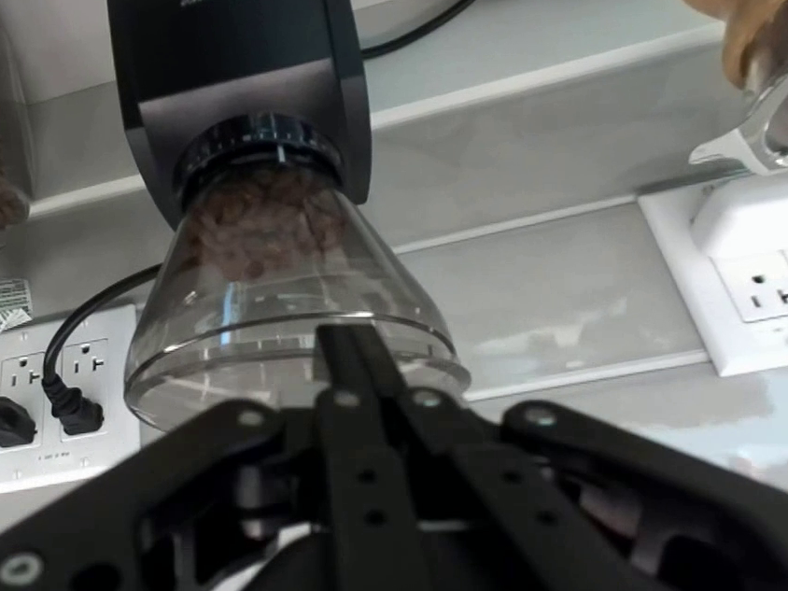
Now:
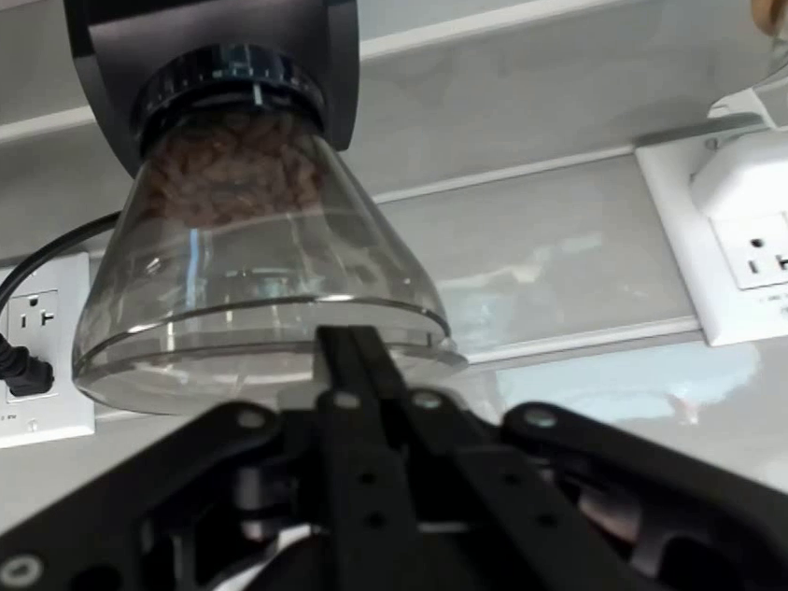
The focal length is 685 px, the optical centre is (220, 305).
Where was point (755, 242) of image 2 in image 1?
[757, 278]
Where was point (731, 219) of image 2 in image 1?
[732, 258]
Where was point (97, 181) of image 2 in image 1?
[139, 240]
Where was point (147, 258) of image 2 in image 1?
[186, 292]
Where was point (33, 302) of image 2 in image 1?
[85, 349]
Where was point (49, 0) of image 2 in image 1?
[100, 86]
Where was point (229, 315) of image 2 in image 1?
[258, 332]
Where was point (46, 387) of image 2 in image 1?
[96, 426]
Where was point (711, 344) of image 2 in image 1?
[721, 374]
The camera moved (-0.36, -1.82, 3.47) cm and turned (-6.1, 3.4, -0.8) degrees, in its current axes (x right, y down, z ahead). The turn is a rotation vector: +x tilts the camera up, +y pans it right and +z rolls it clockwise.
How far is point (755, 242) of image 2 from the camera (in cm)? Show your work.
Match in image 1: (757, 278)
Lens distortion: small
With the camera's turn undone = (757, 278) rotated by (6.1, -3.4, 0.8) degrees = (699, 214)
Parallax in x = 699 - 755 = -56 px
Pixels from centre = 699 - 220 = 479 px
Depth = (focal length × move right - pixels from centre × move ahead) / parallax = (685 × (-0.36) - 479 × 3.47) / (-56) = (-246.6 - 1662.13) / (-56) = -1908.73 / (-56) = 34.1 cm
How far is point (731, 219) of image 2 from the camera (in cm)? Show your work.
Match in image 1: (732, 258)
Lens distortion: small
With the camera's turn undone = (732, 258) rotated by (6.1, -3.4, 0.8) degrees = (678, 194)
Parallax in x = 678 - 731 = -53 px
Pixels from centre = 678 - 220 = 458 px
Depth = (focal length × move right - pixels from centre × move ahead) / parallax = (685 × (-0.36) - 458 × 3.47) / (-53) = (-246.6 - 1589.26) / (-53) = -1835.86 / (-53) = 34.6 cm
